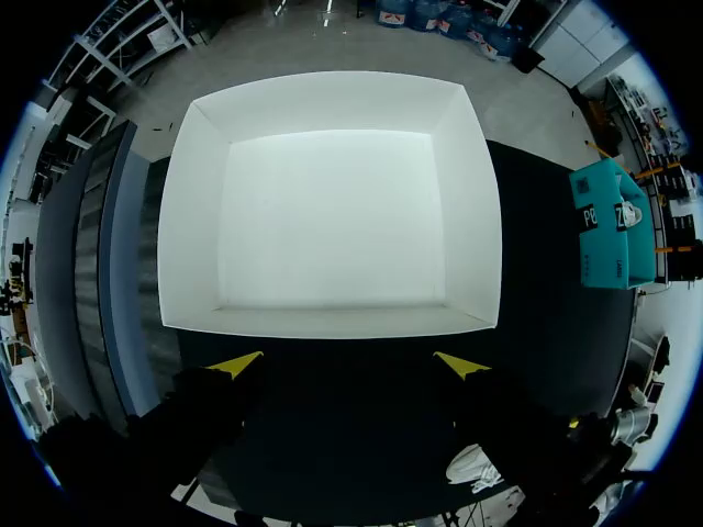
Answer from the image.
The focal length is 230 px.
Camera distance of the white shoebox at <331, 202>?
34.4 cm
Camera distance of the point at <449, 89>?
22.0 cm
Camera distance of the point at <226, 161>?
34.2 cm
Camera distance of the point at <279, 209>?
34.4 cm
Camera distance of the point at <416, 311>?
31.4 cm
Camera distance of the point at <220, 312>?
30.9 cm
